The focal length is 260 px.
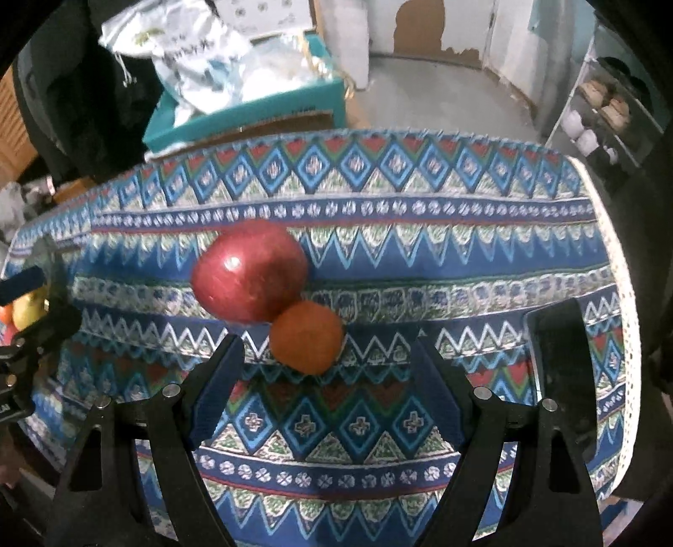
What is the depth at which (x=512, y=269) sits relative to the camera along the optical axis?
17.7 centimetres

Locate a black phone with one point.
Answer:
(562, 358)

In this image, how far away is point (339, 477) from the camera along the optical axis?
0.132 meters

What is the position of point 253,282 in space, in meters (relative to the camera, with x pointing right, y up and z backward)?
(-0.038, -0.005, -0.135)

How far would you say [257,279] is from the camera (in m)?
0.136

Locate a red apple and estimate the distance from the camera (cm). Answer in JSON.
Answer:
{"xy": [250, 271], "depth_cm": 13.4}

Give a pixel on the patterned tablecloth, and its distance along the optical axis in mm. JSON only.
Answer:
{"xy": [421, 235], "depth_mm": 196}

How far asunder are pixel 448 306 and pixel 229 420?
18.0 cm

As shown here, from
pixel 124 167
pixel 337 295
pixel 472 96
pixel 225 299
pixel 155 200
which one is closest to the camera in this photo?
pixel 225 299

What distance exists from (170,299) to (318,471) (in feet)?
0.577

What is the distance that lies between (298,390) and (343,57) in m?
1.063

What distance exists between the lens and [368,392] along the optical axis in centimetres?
16.0

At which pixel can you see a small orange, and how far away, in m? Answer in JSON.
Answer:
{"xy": [306, 337], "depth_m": 0.141}

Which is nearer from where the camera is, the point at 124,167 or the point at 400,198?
the point at 400,198

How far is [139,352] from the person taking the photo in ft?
0.561

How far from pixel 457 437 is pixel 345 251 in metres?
0.155

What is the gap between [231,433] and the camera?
0.495 feet

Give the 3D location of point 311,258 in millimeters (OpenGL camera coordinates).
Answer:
(-11, 11, -199)

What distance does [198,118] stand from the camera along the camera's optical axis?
315 millimetres

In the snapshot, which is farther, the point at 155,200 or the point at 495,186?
the point at 155,200

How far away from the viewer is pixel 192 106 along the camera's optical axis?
0.361 metres
